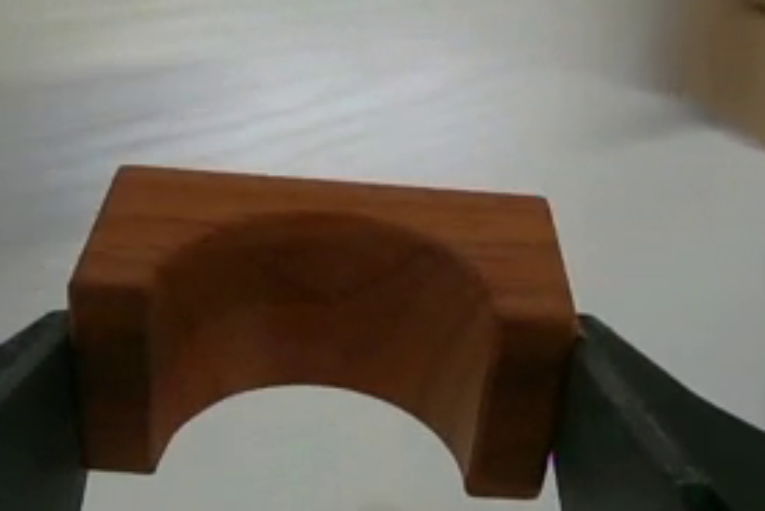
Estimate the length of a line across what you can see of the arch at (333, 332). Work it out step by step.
Actual span ≈ 5.9 cm
Edges: (74, 315), (567, 349)
Apparent span = √((567 - 74)² + (349 - 315)²) = 494 px
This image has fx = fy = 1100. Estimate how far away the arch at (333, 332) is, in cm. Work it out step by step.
Distance = focal length · actual span / apparent span = 1100 · 5.9 / 494 = 13.1 cm
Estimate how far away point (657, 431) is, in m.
0.098
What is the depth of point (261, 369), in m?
0.151
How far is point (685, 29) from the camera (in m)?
0.253
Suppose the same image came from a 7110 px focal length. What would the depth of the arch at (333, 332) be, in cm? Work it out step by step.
Distance = focal length · actual span / apparent span = 7110 · 5.9 / 494 = 84.9 cm
